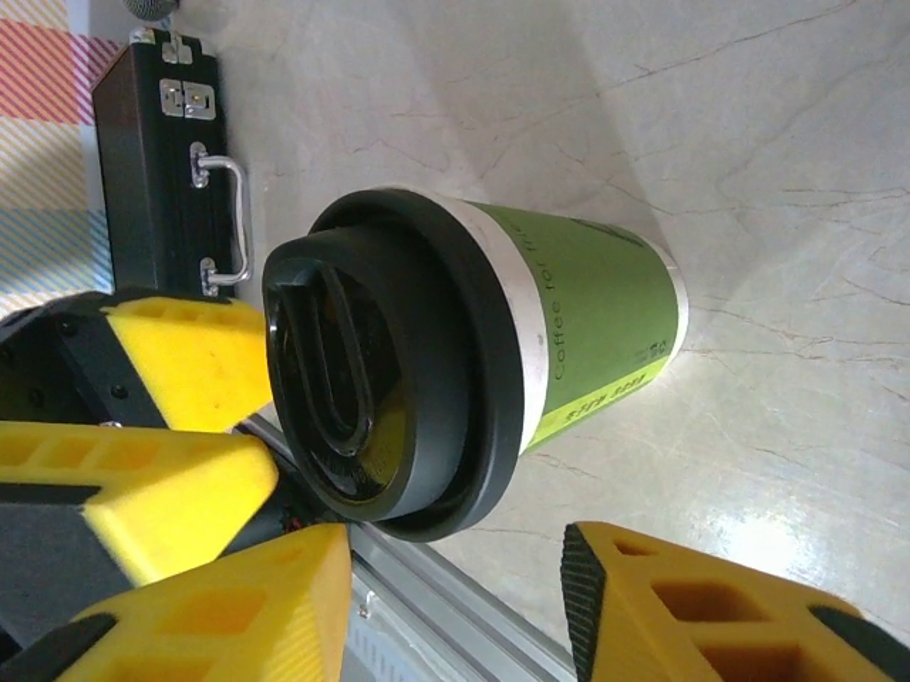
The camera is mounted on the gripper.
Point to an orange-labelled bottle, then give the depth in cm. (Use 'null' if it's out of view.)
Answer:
null
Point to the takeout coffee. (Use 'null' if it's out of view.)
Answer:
[569, 355]
